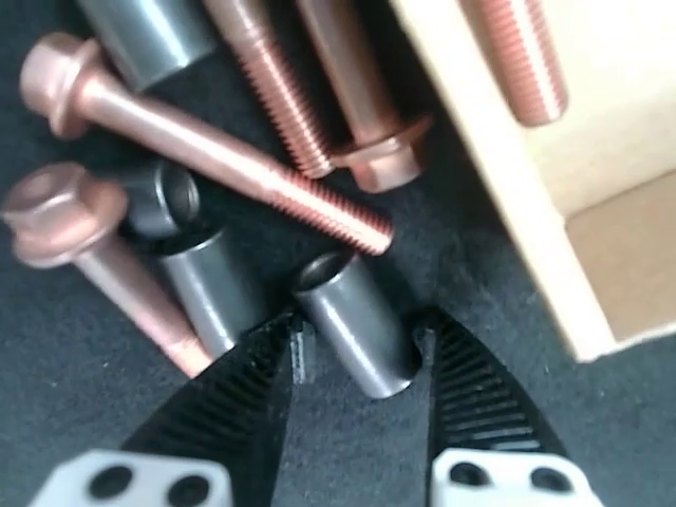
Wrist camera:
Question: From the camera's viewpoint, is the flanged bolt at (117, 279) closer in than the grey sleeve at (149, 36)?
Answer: No

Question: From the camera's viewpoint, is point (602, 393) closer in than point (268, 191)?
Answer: No

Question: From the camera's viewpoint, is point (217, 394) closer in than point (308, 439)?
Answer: Yes

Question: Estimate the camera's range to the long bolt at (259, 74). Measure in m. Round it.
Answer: 0.10 m

